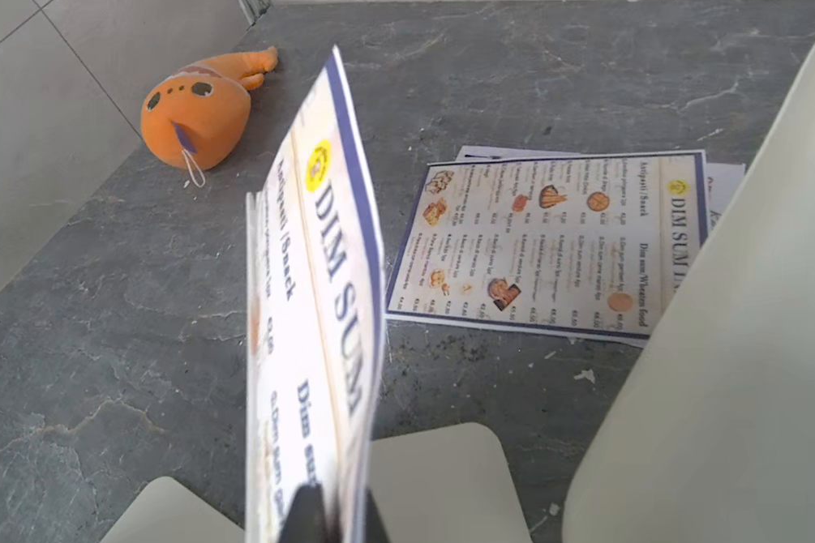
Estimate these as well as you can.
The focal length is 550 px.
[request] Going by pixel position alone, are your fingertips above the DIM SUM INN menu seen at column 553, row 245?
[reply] no
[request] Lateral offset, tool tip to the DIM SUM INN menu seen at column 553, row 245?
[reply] 14.7 cm to the right
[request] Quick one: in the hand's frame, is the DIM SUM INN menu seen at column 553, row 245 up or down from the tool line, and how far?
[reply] 10.9 cm down
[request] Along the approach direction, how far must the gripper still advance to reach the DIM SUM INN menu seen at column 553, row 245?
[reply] approximately 26.3 cm
